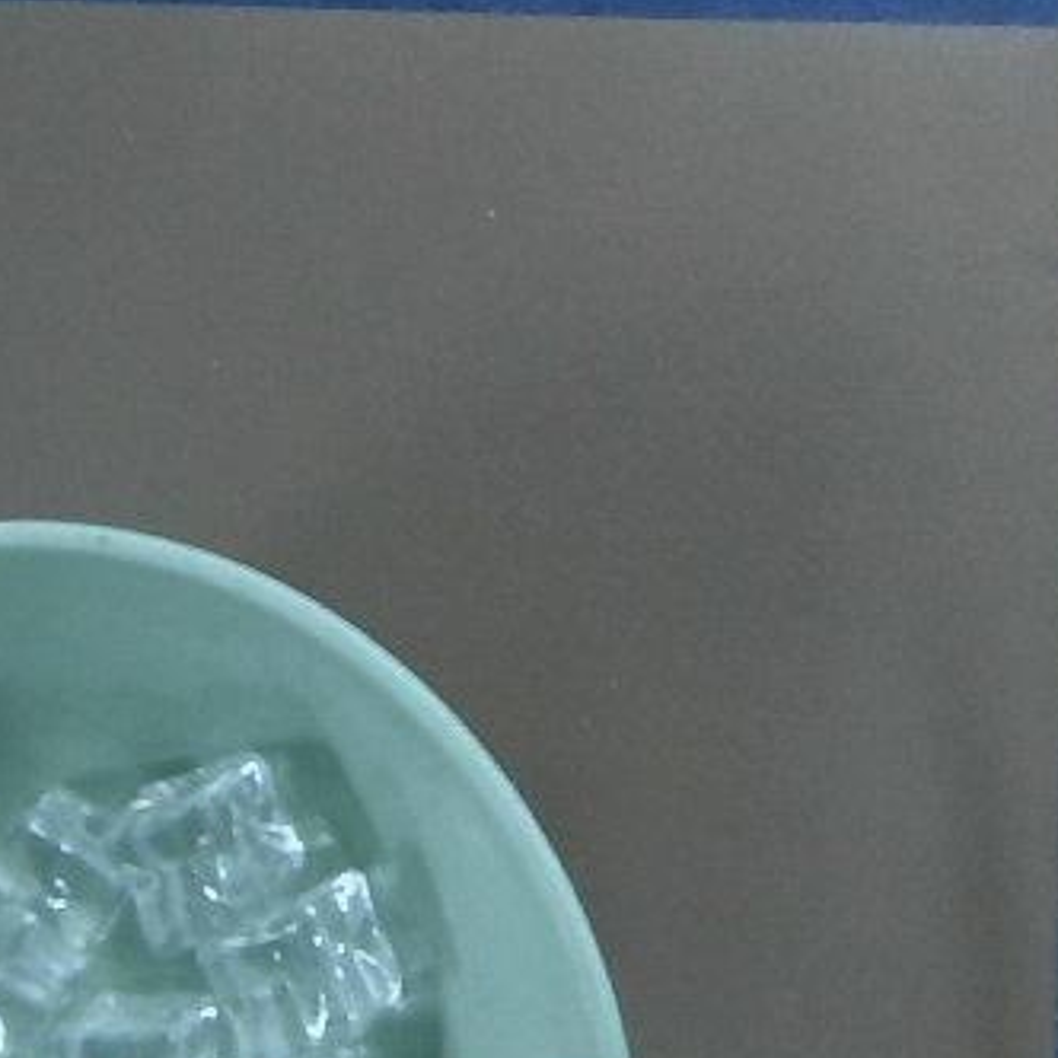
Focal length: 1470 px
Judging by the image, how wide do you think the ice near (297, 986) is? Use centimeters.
About 2.7cm across.
